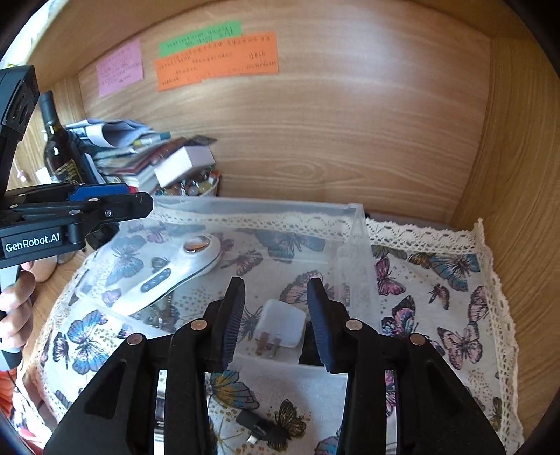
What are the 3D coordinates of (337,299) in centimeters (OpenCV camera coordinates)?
(6.6, 6.9, 21.1)

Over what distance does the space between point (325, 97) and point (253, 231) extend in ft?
0.69

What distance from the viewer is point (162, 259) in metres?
0.26

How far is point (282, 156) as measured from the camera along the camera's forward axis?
0.32 meters

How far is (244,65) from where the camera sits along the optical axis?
232 millimetres

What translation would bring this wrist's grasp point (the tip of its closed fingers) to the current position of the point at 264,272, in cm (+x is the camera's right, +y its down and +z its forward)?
(-1.3, 0.9, 11.3)

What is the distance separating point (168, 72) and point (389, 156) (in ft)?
1.22

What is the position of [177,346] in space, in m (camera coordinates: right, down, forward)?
(-0.034, 0.040, 0.062)

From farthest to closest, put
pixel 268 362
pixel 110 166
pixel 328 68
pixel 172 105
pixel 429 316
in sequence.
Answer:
1. pixel 172 105
2. pixel 110 166
3. pixel 328 68
4. pixel 429 316
5. pixel 268 362

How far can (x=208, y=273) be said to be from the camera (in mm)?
243

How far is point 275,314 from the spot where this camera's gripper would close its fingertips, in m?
0.05

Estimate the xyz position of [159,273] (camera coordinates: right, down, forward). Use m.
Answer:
(-0.128, 0.045, 0.212)

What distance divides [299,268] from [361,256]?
0.285 ft

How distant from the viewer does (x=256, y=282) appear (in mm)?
233

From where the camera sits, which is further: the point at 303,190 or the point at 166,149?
the point at 303,190

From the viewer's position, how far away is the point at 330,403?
0.13 metres

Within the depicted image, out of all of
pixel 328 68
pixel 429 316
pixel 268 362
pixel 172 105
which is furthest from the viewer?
pixel 172 105

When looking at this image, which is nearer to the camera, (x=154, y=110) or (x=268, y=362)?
(x=268, y=362)

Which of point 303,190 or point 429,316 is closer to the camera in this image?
point 429,316

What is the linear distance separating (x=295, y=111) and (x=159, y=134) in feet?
0.77

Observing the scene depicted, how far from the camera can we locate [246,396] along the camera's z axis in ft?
0.46

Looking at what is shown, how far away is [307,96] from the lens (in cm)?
24.7

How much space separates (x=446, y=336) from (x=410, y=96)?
295mm

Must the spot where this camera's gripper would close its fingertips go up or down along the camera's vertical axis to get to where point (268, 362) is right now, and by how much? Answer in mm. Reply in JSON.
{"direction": "down", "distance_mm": 37}

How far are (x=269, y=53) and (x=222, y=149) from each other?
173mm

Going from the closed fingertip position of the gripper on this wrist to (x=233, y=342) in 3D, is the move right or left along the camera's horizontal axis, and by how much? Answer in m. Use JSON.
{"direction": "left", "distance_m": 0.018}

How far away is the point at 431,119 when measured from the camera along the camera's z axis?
0.21 m
